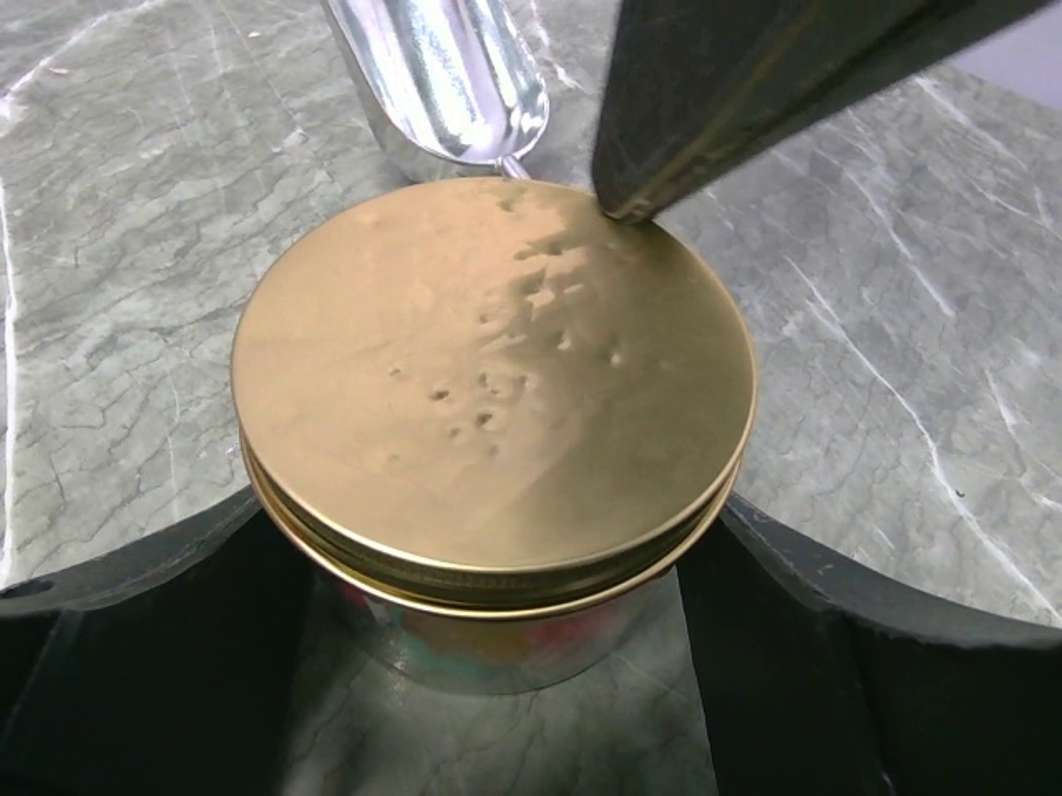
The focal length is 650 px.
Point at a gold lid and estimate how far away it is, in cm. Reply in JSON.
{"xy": [492, 380], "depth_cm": 9.6}
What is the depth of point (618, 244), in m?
0.115
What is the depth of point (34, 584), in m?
0.079
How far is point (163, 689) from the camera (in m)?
0.081
